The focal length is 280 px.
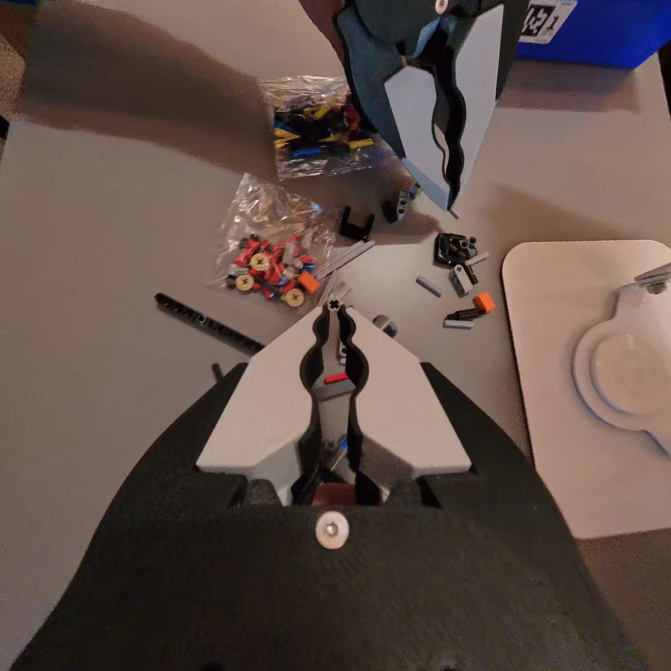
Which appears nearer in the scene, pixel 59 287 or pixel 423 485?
pixel 423 485

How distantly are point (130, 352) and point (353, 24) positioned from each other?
0.741 ft

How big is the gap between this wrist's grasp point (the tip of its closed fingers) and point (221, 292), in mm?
105

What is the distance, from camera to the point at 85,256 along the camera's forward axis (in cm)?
20.5

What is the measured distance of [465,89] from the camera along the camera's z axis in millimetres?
155

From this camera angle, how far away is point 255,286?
208 mm

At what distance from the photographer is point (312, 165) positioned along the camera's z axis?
230 mm

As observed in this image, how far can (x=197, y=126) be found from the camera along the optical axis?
0.230 metres

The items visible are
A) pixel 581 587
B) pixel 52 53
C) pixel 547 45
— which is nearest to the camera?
pixel 581 587

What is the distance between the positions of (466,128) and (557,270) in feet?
0.472

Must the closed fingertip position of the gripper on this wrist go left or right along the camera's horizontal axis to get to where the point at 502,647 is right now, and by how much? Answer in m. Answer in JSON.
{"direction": "right", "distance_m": 0.022}

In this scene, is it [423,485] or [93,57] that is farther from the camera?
[93,57]

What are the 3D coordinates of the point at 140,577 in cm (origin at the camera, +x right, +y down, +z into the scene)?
(-3.0, 3.8, 4.4)

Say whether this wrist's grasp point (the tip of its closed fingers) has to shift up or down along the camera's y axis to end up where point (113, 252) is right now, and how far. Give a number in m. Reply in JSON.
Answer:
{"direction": "up", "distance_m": 0.046}

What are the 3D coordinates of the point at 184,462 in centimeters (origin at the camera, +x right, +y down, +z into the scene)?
(-3.4, 2.9, 6.4)

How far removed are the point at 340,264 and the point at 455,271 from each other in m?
0.091

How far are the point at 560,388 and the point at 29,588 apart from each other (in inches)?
14.86

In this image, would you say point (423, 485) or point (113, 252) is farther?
point (113, 252)

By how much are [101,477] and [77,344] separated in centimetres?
9.1

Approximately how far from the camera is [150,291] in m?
0.205

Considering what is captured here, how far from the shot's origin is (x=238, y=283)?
207 mm

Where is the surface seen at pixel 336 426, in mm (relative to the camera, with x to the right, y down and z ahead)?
(1, 66, 202)

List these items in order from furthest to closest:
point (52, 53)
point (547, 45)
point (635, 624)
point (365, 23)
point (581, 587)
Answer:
point (547, 45), point (52, 53), point (635, 624), point (365, 23), point (581, 587)

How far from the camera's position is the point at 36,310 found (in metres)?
0.196

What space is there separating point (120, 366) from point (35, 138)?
191mm

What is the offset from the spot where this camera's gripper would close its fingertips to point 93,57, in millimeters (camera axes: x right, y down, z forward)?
(-199, -213, 79)

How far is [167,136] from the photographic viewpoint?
0.743 ft
